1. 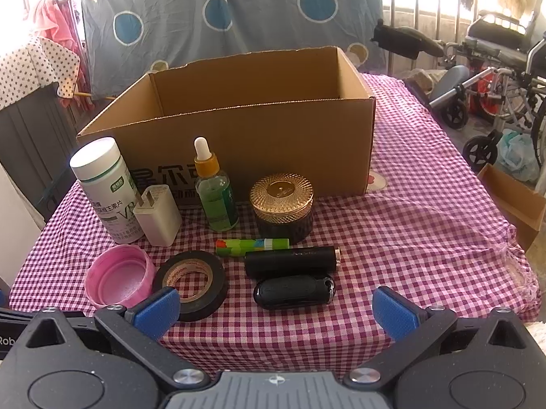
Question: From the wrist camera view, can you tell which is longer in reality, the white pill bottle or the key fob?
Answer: The white pill bottle

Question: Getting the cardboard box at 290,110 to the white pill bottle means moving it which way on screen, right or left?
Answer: Left

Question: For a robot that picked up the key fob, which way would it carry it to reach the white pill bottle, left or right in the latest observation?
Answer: Left

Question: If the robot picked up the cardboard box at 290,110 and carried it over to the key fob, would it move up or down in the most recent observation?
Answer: Down

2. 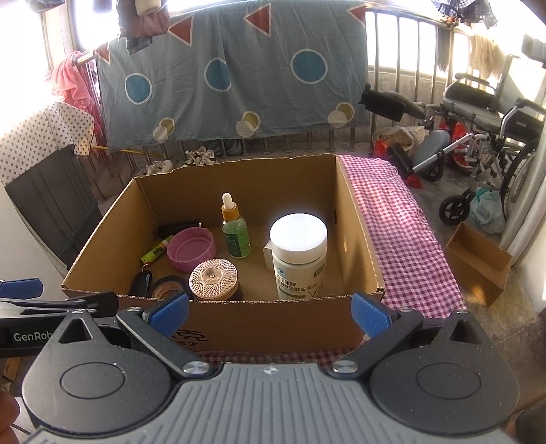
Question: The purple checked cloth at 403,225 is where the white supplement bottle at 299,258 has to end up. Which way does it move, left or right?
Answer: Right

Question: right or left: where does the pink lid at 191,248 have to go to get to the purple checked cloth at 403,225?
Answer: Right

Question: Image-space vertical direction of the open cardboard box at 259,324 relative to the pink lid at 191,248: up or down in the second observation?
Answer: Down

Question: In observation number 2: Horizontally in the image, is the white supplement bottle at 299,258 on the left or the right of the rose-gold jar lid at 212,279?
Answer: Right

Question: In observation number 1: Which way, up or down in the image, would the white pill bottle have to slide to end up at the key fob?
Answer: Down

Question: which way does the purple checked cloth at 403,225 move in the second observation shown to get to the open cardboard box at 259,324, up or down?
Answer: Down

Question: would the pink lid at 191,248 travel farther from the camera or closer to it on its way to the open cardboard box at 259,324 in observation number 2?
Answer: Closer

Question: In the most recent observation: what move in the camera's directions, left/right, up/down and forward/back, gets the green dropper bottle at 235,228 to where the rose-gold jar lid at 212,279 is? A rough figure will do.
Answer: 2 centimetres left, 5 centimetres down and 4 centimetres back

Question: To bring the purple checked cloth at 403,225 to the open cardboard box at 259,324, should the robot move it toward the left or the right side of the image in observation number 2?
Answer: Left

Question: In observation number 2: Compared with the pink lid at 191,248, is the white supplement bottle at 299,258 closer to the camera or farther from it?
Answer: Closer

